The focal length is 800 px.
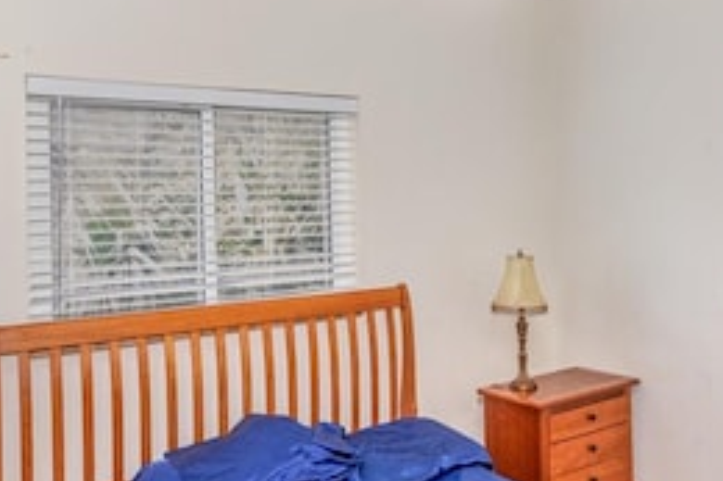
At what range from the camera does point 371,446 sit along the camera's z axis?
3.05 metres

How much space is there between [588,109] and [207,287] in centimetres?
208

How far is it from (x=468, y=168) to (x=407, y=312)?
2.71 feet

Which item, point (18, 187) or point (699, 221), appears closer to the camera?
point (18, 187)

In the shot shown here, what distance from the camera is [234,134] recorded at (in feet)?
11.0

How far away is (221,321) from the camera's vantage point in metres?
3.17

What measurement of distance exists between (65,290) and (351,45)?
1551 millimetres

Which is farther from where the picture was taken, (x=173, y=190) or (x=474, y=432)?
(x=474, y=432)

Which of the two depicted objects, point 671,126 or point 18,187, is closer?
point 18,187

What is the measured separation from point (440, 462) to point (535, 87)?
2130 mm

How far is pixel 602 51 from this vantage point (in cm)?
387

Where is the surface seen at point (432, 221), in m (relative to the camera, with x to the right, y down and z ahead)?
(0.35, -0.10, 3.79)

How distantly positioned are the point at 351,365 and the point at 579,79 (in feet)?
6.15

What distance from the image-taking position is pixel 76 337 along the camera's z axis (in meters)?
2.88

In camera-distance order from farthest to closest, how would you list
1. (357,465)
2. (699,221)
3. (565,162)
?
(565,162) → (699,221) → (357,465)

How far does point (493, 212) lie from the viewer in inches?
157

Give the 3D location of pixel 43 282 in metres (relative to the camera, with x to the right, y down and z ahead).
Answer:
(-1.10, 0.14, 2.97)

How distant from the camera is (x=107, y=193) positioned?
3085mm

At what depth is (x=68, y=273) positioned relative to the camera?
3.03 m

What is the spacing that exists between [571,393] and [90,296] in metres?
2.04

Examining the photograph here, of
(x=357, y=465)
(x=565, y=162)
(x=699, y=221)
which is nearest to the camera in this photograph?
(x=357, y=465)

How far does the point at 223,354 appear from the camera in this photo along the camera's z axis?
10.5ft

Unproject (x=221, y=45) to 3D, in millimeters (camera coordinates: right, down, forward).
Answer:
(-549, -787, 3244)
